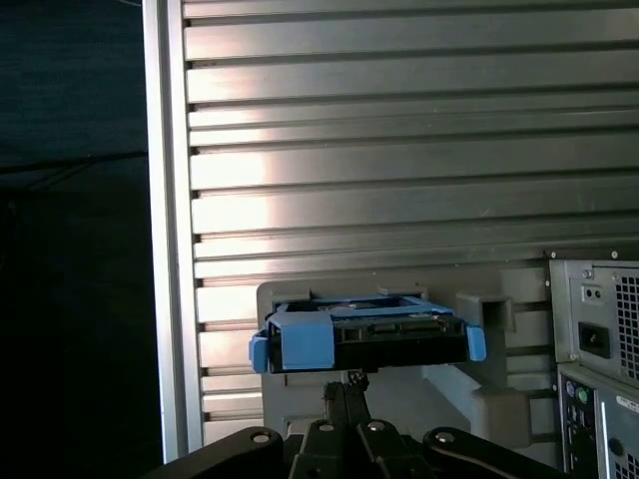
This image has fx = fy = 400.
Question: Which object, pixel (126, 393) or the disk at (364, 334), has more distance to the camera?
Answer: Pixel (126, 393)

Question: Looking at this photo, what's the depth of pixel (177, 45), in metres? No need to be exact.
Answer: Roughly 0.36 metres

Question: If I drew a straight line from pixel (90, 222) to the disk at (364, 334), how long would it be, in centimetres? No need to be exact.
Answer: Roughly 116 centimetres

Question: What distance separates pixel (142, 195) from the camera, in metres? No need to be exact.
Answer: Roughly 1.13 metres

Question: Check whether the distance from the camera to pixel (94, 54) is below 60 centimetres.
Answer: No

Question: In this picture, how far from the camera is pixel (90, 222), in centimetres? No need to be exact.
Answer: Roughly 113 centimetres

